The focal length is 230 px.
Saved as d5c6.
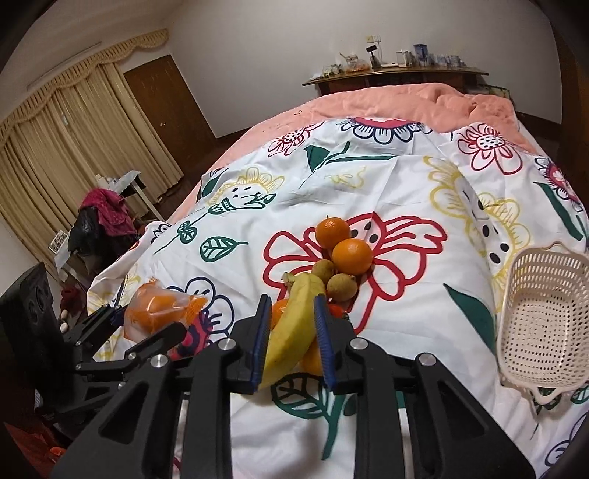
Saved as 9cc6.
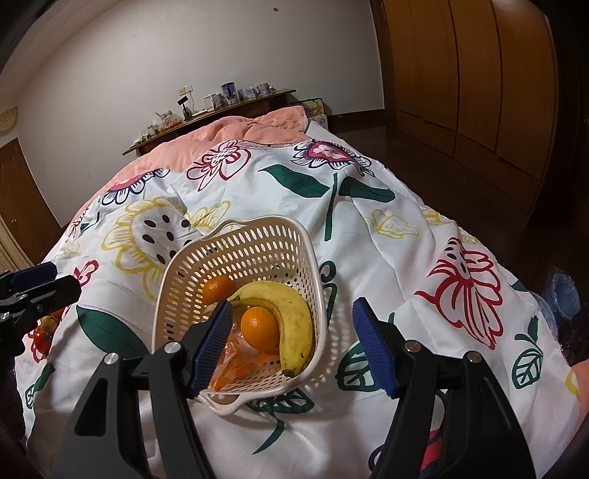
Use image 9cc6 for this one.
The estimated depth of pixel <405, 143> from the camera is 190 centimetres.
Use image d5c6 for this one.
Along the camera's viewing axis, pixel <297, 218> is 30 centimetres out.
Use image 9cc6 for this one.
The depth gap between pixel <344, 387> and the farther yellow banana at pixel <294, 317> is 4 centimetres.
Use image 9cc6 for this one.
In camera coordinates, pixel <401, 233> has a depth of 28 centimetres.
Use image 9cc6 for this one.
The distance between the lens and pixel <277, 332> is 19 centimetres.
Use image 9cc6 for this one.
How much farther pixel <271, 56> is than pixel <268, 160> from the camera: 159 centimetres.
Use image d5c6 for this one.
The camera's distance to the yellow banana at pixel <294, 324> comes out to 15 centimetres.
